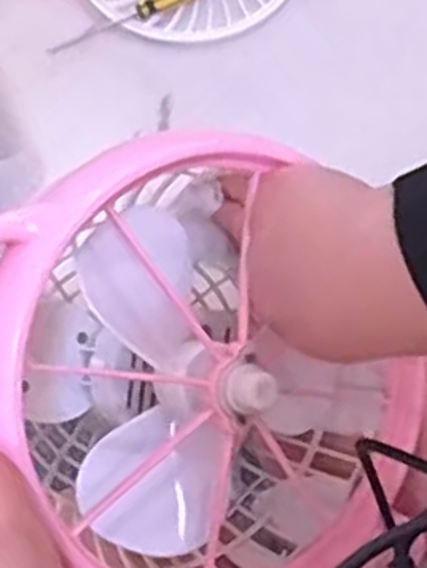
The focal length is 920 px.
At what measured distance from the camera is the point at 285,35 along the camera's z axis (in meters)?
0.747

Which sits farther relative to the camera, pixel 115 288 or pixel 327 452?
pixel 327 452

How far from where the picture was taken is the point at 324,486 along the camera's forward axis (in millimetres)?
473

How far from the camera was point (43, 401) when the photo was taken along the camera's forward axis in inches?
17.35

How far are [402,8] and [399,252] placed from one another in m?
0.500

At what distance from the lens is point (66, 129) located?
71.8 cm

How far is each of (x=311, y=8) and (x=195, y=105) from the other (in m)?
0.124

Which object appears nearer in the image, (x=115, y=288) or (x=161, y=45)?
(x=115, y=288)

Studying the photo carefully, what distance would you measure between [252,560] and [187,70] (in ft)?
1.346

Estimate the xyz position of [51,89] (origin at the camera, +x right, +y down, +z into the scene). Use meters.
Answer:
(-0.119, -0.141, 0.733)

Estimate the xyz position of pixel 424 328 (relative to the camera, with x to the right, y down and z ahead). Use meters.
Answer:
(0.072, 0.015, 0.309)

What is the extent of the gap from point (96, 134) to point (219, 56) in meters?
0.112

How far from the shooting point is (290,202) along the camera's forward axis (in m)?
0.378

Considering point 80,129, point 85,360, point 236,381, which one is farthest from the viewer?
point 80,129

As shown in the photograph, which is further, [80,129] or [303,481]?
[80,129]

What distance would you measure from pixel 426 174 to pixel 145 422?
0.185 meters

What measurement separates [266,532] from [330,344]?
153mm

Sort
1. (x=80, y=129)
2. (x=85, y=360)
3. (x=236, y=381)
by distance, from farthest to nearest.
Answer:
(x=80, y=129) > (x=85, y=360) > (x=236, y=381)

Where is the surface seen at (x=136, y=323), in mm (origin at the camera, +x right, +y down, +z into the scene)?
(-33, 18, 409)

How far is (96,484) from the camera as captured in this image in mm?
411

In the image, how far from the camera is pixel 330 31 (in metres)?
0.753

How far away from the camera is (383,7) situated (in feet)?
2.482

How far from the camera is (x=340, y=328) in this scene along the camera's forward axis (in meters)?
0.351
